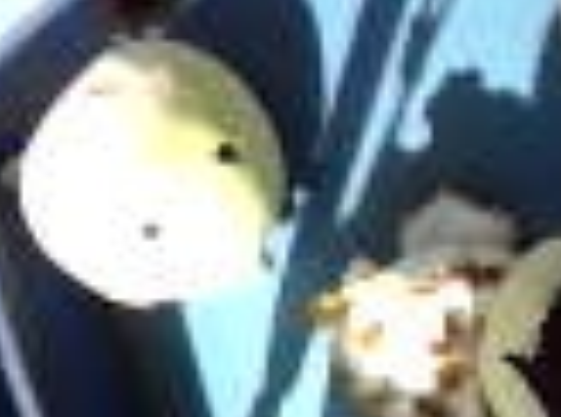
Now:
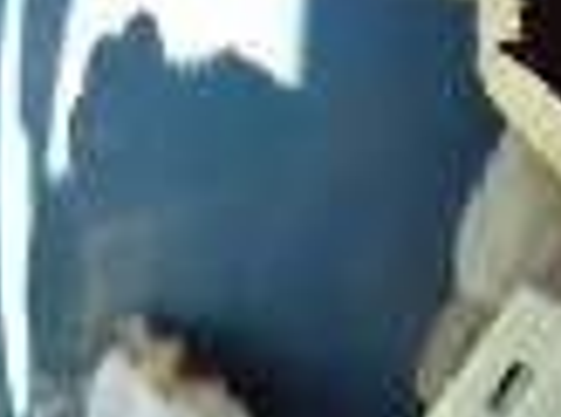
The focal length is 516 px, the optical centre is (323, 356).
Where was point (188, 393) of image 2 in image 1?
[491, 210]
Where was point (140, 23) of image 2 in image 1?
[474, 71]
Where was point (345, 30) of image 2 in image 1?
[557, 91]
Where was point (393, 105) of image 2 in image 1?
out of view
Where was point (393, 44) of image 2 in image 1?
out of view
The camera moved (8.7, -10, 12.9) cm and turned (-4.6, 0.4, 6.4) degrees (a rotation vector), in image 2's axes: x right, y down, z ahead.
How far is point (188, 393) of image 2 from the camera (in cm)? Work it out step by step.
Match in image 1: (491, 210)
Lens distortion: too large to triangulate
Depth by eye ~ 9.2 cm
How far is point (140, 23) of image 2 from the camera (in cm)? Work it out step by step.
Match in image 1: (474, 71)
Lens distortion: too large to triangulate
Depth by eye ~ 8.1 cm
